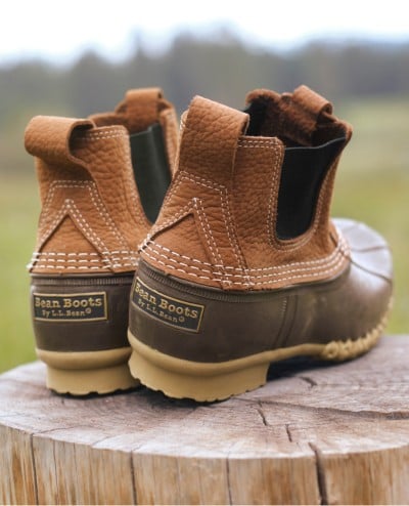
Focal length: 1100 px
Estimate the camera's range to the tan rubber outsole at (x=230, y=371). 846 mm
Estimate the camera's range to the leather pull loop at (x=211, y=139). 801 mm
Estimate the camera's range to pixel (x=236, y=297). 827 mm
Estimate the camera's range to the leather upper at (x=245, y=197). 823 mm
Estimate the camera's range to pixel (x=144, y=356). 836 mm
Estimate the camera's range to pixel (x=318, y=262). 901 mm
